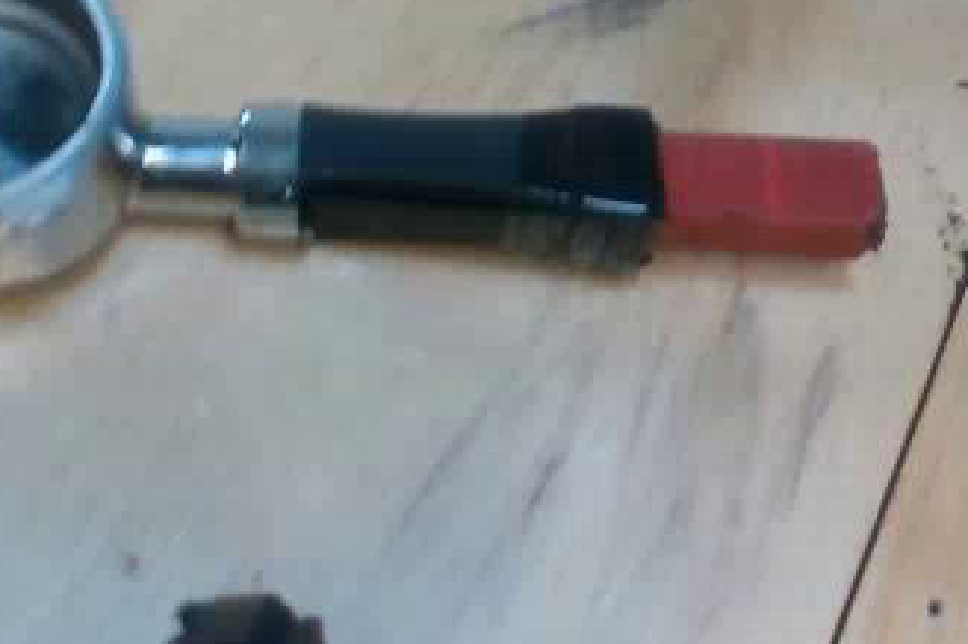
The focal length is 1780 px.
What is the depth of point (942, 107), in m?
0.409
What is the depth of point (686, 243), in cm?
36.5
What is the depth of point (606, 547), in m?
0.341
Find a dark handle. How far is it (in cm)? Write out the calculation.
Position in the image: (547, 184)
Edge pixels: (299, 187), (662, 187)
Apparent size = 662 - 299 = 363 px
Actual size ~ 7.0 cm
Depth = focal length * actual size / apparent size = 1780 * 7.0 / 363 = 34.3 cm
